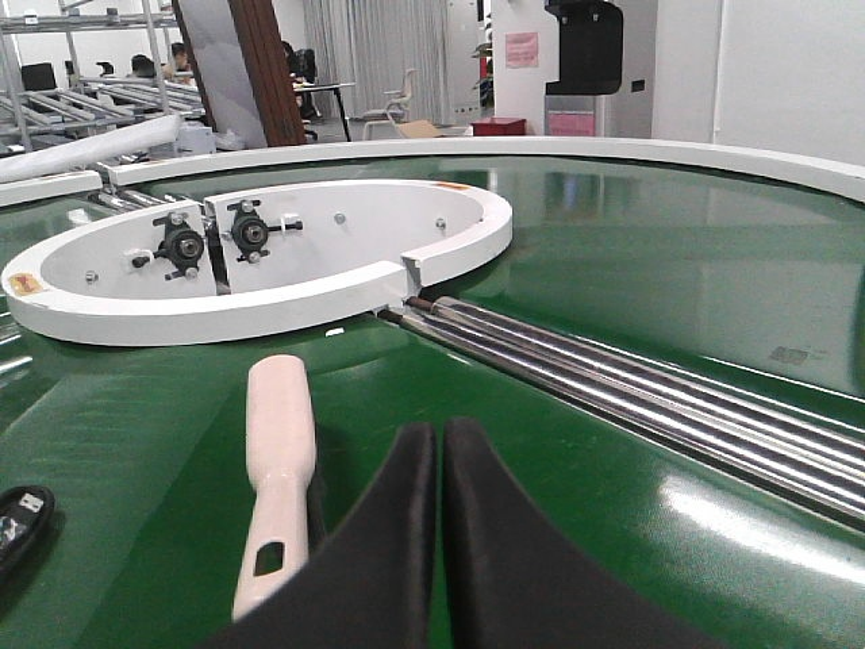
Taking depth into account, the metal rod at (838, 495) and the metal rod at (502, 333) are 300 mm apart.
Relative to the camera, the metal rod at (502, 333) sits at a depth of 615 mm.
